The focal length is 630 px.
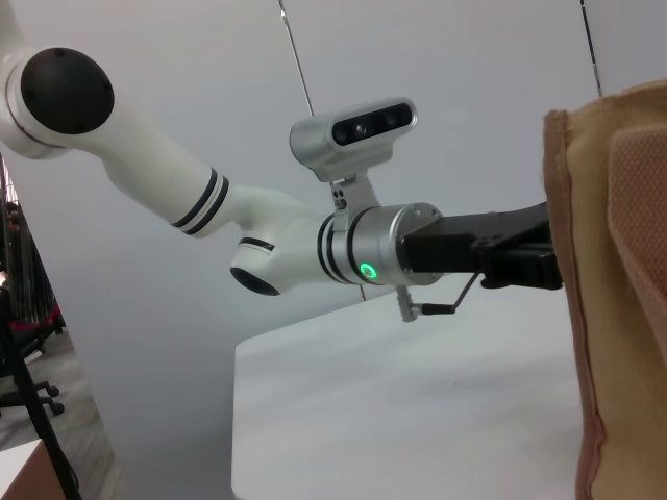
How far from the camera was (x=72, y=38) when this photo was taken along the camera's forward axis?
78.0 cm

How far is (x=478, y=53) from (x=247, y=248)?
48.9 cm

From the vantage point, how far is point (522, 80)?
2.865 ft

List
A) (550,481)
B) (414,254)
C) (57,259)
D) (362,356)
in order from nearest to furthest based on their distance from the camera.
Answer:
(550,481) < (414,254) < (362,356) < (57,259)

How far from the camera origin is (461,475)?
1.367ft

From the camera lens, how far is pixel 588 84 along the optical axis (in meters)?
0.888

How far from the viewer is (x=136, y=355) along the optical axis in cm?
85.0

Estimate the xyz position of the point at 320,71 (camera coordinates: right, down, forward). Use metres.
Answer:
(-0.026, -0.237, 0.831)

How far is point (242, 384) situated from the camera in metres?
0.684

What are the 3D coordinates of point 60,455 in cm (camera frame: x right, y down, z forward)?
(-70.4, 51.5, 160.5)

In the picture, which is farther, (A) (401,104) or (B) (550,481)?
(A) (401,104)

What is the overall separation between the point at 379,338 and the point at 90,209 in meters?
0.408

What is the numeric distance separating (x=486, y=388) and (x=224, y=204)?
0.873 ft

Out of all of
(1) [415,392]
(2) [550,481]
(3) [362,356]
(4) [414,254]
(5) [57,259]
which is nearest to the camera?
(2) [550,481]

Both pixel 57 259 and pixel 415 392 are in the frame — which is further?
pixel 57 259

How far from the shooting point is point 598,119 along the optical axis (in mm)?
275

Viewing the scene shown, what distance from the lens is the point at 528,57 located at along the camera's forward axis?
34.25 inches

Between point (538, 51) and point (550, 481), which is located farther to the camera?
point (538, 51)

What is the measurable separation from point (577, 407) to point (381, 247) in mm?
182

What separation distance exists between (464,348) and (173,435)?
466 millimetres

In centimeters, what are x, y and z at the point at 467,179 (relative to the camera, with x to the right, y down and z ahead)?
(17.7, -10.0, 88.3)

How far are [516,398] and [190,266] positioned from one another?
494 millimetres

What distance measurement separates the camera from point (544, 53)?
87.2 cm
